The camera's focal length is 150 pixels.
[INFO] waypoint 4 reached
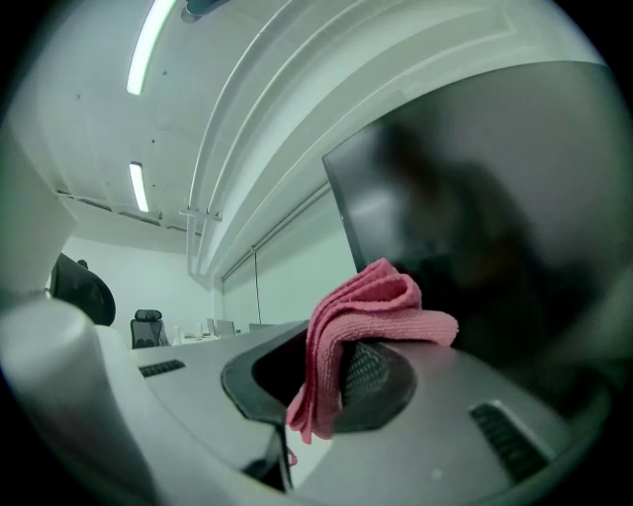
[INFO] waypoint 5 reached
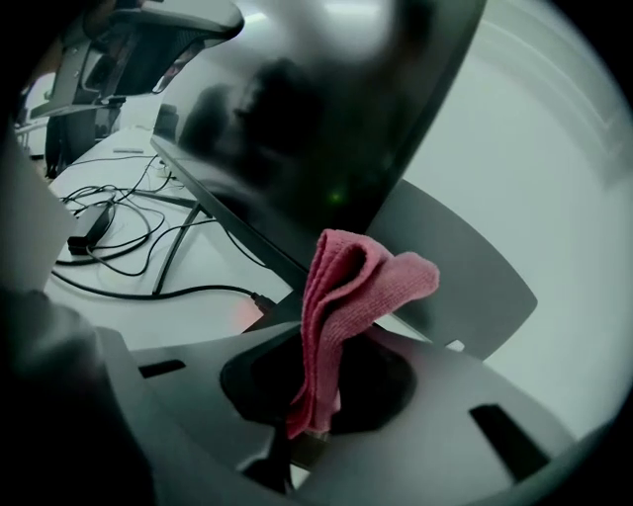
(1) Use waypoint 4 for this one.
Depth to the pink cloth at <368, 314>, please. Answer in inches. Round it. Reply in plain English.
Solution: The z-distance from the camera to the pink cloth at <368, 314> is 3 inches.
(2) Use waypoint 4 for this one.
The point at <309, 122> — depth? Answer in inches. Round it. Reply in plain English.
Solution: The depth of the point at <309, 122> is 28 inches.
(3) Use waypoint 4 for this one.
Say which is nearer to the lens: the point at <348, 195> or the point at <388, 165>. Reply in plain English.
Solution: In the comparison between the point at <348, 195> and the point at <388, 165>, the closer to the camera is the point at <388, 165>.
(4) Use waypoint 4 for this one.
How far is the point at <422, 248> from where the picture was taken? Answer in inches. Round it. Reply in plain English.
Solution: The distance from the camera to the point at <422, 248> is 4 inches.
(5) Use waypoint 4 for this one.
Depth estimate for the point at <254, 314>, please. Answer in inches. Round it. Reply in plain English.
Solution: The camera is separated from the point at <254, 314> by 60 inches.
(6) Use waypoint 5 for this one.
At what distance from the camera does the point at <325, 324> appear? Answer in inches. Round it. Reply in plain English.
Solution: From where the picture was taken, the point at <325, 324> is about 3 inches away.
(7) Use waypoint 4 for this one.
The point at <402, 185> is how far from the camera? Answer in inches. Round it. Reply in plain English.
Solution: The camera's distance to the point at <402, 185> comes out to 3 inches.
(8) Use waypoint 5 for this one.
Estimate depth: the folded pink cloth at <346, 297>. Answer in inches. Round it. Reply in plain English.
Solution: The estimated depth of the folded pink cloth at <346, 297> from the camera is 3 inches.
